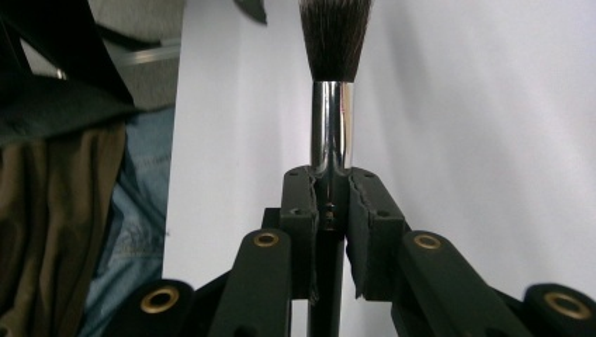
Prompt: Is the spot at pixel (93, 278) nearer to the camera than the brush at (336, 42), or the other way round?
Response: brush at (336, 42)

Prompt: Tell which is farther away: the spot at pixel (20, 90) or the spot at pixel (551, 270).
Response: spot at pixel (20, 90)

Prompt: depth check: the spot at pixel (515, 66) vs the spot at pixel (460, 233), which is farther
Response: spot at pixel (515, 66)

